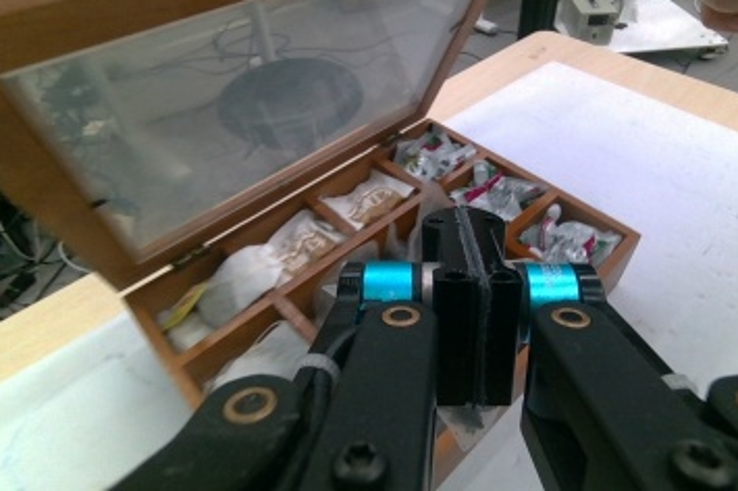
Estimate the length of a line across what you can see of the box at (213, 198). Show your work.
Real size ≈ 21.6 cm
Edges: (11, 198), (423, 198)
Apparent size = 423 − 11 = 412 px
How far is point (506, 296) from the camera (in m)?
0.086
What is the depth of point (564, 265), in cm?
9.5
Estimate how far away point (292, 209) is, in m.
0.315
